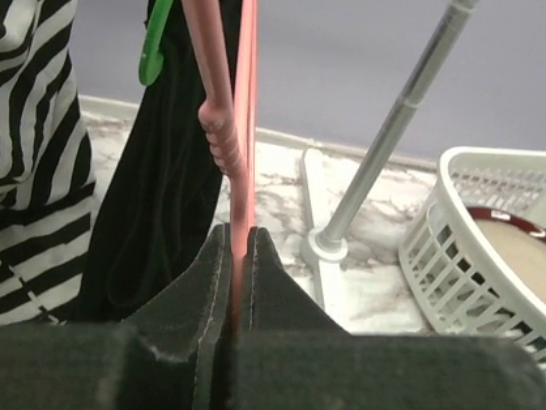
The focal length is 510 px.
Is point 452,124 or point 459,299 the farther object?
point 452,124

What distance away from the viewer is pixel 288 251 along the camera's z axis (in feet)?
2.180

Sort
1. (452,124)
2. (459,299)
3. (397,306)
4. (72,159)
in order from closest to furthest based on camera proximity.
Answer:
(72,159)
(459,299)
(397,306)
(452,124)

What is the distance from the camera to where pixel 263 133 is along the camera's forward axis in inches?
32.06

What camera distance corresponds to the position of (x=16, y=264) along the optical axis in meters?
0.504

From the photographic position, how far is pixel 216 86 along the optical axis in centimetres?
7.9

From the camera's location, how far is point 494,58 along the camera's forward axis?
78.6 centimetres

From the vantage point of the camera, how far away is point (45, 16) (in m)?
0.445

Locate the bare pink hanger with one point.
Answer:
(195, 12)

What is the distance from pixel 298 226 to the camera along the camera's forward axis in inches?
27.57

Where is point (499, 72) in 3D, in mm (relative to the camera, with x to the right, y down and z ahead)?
(363, -212, 809)

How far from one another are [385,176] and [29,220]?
55.1 cm

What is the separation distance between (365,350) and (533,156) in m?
0.792

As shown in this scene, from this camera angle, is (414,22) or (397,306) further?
(414,22)

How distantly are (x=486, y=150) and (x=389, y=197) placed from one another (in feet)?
0.580

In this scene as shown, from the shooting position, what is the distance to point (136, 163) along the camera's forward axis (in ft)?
1.080

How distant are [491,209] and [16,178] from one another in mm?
632

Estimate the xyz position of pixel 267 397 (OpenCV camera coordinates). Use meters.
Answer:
(0.000, 0.011, 0.031)
